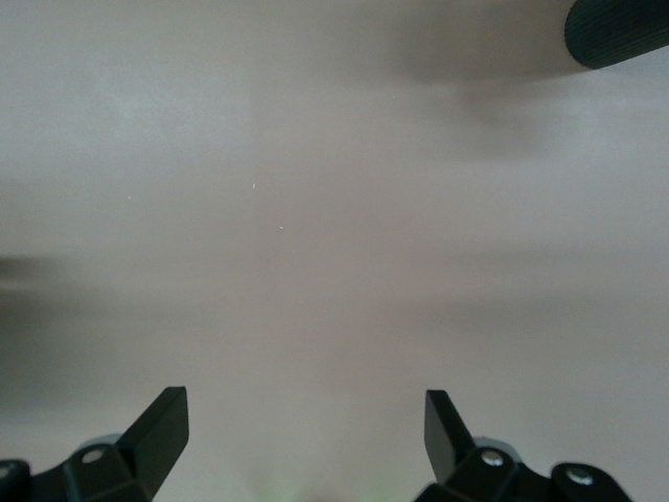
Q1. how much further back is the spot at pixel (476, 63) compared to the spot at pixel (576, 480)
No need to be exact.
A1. 42 centimetres.

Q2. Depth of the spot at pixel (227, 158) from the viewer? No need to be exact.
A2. 54 centimetres.

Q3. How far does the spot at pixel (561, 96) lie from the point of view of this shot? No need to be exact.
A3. 52 centimetres.

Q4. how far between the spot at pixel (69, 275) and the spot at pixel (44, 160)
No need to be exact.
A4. 16 centimetres.

